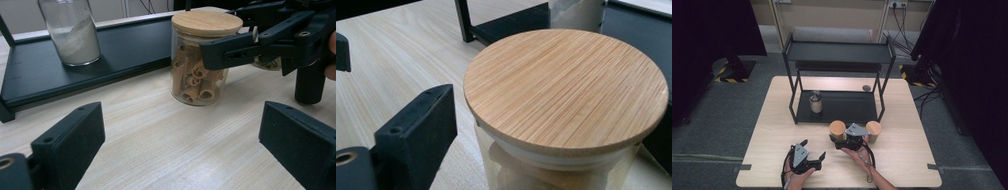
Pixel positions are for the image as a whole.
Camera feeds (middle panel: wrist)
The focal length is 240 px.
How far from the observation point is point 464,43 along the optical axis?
0.915 ft

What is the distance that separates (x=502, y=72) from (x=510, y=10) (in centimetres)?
29.9

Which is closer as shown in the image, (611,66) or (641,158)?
(611,66)

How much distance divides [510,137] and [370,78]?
217 millimetres

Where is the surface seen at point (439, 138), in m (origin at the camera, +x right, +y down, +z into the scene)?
(-0.021, 0.014, 0.081)

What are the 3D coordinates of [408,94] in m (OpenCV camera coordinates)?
(-0.080, -0.001, 0.210)

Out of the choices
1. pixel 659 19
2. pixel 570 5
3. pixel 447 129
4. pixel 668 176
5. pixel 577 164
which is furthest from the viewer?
pixel 659 19

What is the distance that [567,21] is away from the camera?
21.6 centimetres

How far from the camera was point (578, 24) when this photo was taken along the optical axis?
215 millimetres

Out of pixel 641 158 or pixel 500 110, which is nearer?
pixel 500 110

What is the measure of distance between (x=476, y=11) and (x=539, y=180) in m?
0.330

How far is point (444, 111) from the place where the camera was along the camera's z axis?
0.272ft

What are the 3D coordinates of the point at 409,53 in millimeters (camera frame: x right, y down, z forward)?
(-102, -45, 268)

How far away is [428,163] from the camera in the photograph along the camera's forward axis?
0.243 ft

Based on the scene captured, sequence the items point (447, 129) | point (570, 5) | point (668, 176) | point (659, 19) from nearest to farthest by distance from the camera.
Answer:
point (447, 129) → point (668, 176) → point (570, 5) → point (659, 19)

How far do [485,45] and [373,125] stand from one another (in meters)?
0.138

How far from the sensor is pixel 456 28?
1.030 feet

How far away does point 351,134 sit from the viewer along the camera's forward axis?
178mm

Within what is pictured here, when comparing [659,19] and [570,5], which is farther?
[659,19]

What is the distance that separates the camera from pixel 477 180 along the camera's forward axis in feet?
0.460

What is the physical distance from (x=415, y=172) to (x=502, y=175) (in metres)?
0.028

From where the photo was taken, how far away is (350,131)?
18.1 cm

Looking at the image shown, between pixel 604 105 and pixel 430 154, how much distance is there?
0.176 feet
